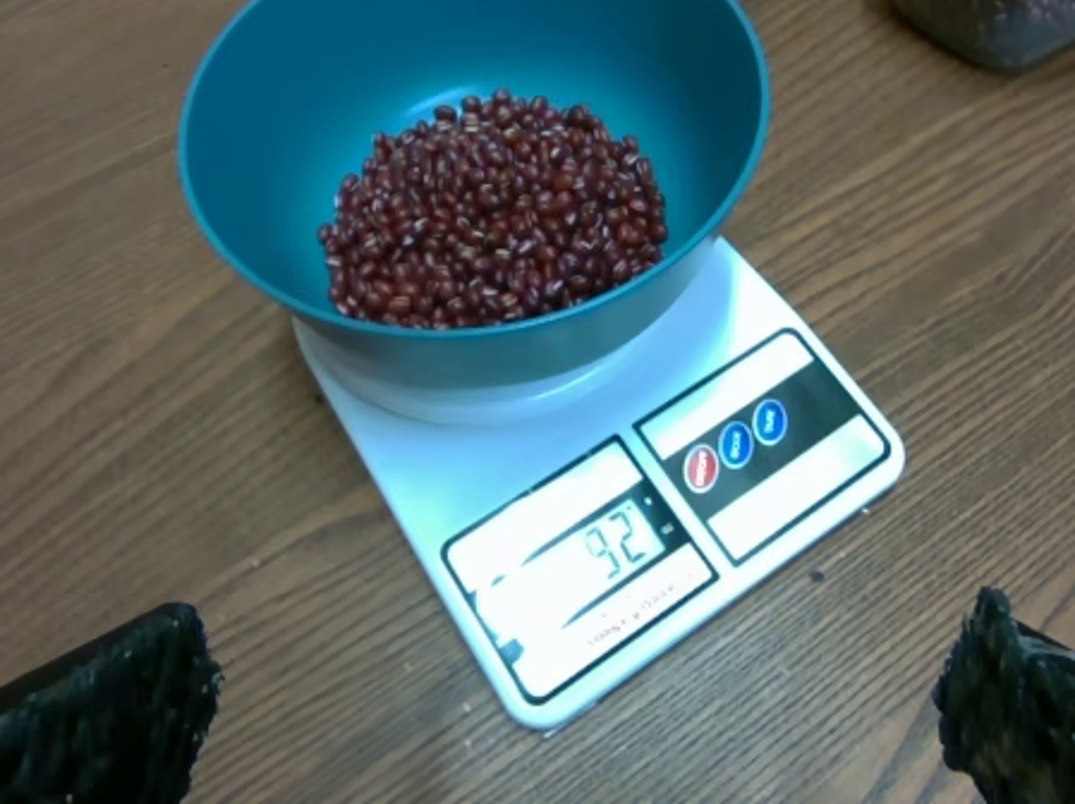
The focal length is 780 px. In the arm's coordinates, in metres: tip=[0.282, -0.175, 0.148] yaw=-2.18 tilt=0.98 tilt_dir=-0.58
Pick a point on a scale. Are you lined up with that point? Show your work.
Scale: at (609, 491)
Going straight down, the gripper lands at: (611, 753)
Offset right in the image: about 0.000 m
Offset up in the image: about 0.075 m
Image right, in the arm's axes = (cos(yaw), sin(yaw)) = (cos(-2.18), sin(-2.18)) = (-0.572, -0.820)
Image up, in the arm's axes = (-sin(yaw), cos(yaw)) = (0.820, -0.572)
Move = offset right * image right + offset up * image up = 0.000 * (-0.572, -0.820) + 0.075 * (0.820, -0.572) = (0.061, -0.043) m
Goal = tip + move = (0.282, -0.175) + (0.061, -0.043) = (0.343, -0.218) m
Length of the move = sqrt(0.061^2 + (-0.043)^2) = 0.075 m
Lined up (within 0.02 m)? 0.075 >= 0.02, so no
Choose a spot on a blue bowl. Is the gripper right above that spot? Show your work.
Blue bowl: at (396, 27)
Going straight down, the gripper lands at: (611, 753)
Offset right in the image: about -0.074 m
Offset up in the image: about 0.227 m
Image right, in the arm's axes = (cos(yaw), sin(yaw)) = (cos(-2.18), sin(-2.18)) = (-0.572, -0.820)
Image up, in the arm's axes = (-sin(yaw), cos(yaw)) = (0.820, -0.572)
Move = offset right * image right + offset up * image up = -0.074 * (-0.572, -0.820) + 0.227 * (0.820, -0.572) = (0.228, -0.069) m
Goal = tip + move = (0.282, -0.175) + (0.228, -0.069) = (0.510, -0.244) m
Length of the move = sqrt(0.228^2 + (-0.069)^2) = 0.238 m
Lined up (within 0.02 m)? 0.238 >= 0.02, so no
